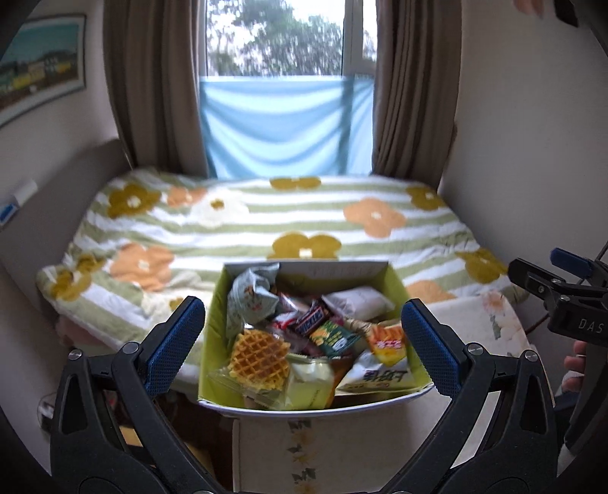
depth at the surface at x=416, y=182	134.8cm.
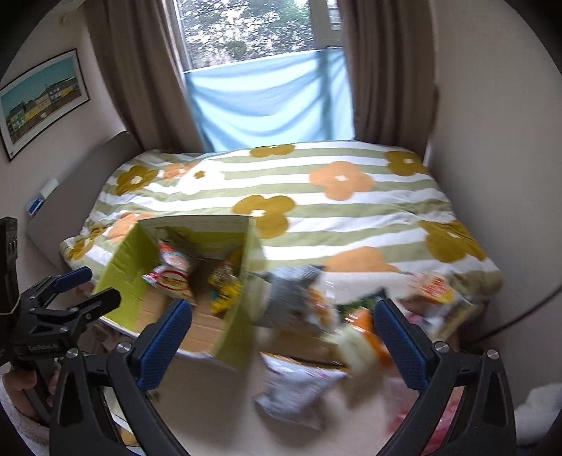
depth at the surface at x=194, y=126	121.6cm.
